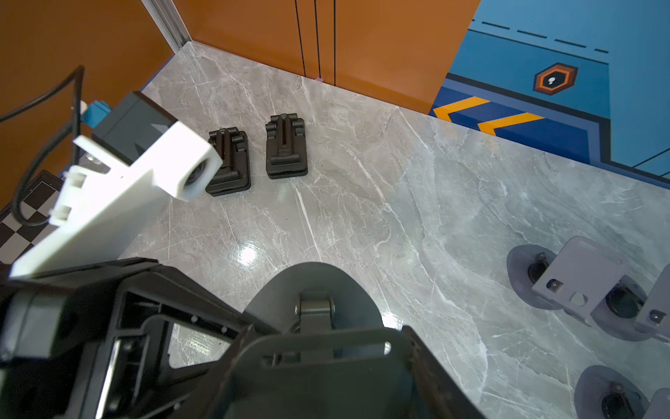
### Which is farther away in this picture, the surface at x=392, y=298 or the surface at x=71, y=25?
The surface at x=71, y=25

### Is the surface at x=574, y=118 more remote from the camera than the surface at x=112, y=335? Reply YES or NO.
YES

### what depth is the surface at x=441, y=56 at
373 millimeters

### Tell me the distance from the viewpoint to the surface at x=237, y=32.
509 millimeters

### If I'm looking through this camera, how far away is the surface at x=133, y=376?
108 millimeters

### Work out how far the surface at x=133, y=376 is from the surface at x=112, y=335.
23 millimeters

